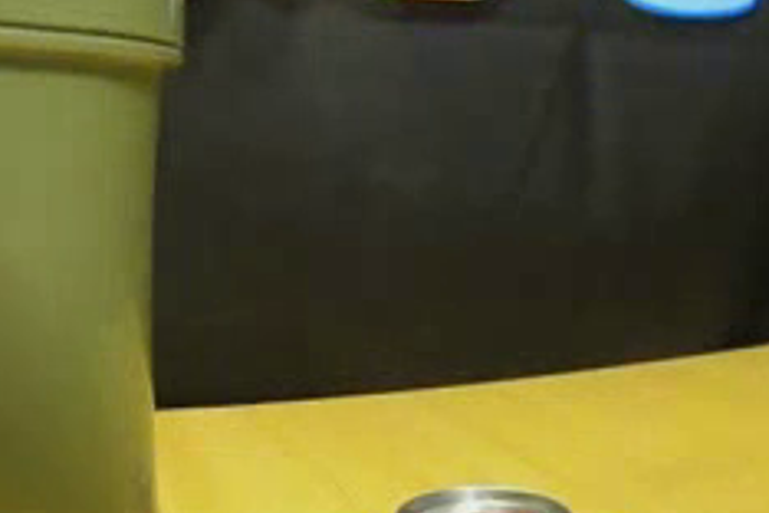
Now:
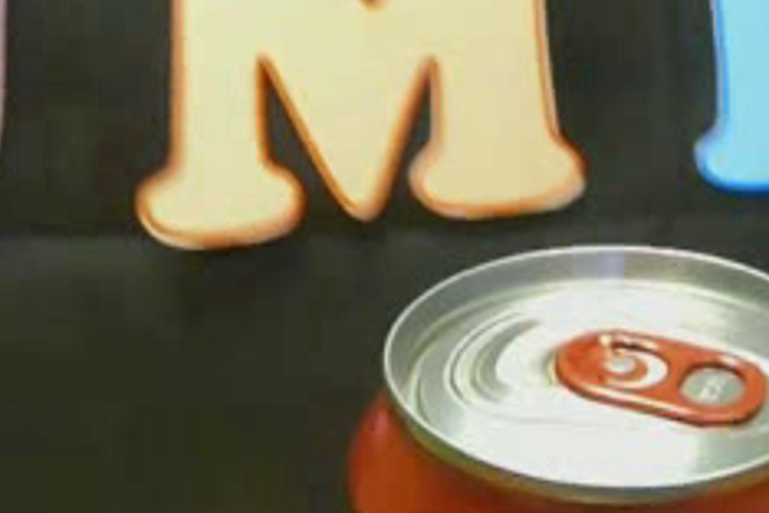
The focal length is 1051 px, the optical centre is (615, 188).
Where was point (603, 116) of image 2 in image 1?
out of view
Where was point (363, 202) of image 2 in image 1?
out of view
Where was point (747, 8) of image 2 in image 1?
out of view
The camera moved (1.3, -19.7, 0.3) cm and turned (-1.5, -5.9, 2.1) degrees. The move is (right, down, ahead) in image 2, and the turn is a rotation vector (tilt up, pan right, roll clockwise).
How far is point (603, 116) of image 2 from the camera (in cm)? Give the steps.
In image 1: out of view, so can't triangulate
Estimated depth: about 81.7 cm
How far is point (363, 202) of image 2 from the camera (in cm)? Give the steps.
In image 1: out of view, so can't triangulate
Estimated depth: about 71.0 cm
